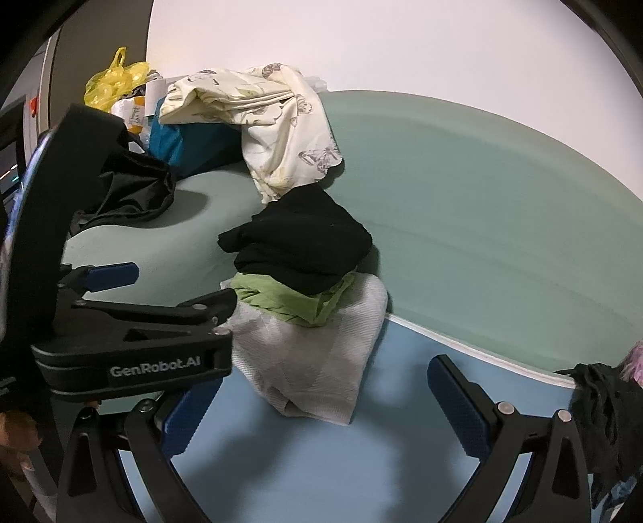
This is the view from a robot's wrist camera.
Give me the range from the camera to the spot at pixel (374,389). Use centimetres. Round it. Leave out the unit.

35

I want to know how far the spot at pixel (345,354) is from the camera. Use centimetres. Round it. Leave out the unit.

32

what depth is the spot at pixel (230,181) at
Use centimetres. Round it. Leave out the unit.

43

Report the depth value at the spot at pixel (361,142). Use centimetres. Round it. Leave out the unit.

36

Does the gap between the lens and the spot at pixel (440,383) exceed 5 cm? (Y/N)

Y

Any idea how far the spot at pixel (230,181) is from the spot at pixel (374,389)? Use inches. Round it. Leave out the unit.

18

